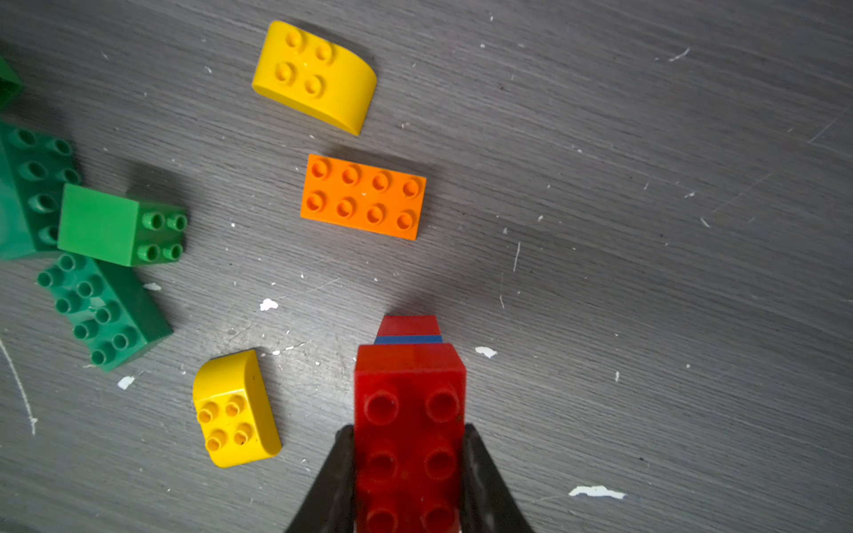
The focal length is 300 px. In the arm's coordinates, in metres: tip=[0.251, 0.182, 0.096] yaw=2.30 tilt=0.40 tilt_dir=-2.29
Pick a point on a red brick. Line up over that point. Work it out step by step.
Red brick: pixel (408, 438)
Where the gripper would land: (413, 439)
Error right in the picture ≈ -0.001 m
Error up in the picture ≈ 0.008 m
Picture right, in the arm's axes = (cos(yaw), sin(yaw)) = (cos(2.30), sin(2.30)) = (-0.666, 0.746)
Picture up, in the arm's axes = (-sin(yaw), cos(yaw)) = (-0.746, -0.666)
Move = error right * picture right + error up * picture up = -0.001 * (-0.666, 0.746) + 0.008 * (-0.746, -0.666) = (-0.005, -0.006) m
New position = tip + move = (0.251, 0.182) + (-0.005, -0.006) = (0.246, 0.176) m
Distance to move = sqrt((-0.005)^2 + (-0.006)^2) = 0.008 m
Lined up before the move (within 0.02 m)? 0.008 < 0.02, so yes
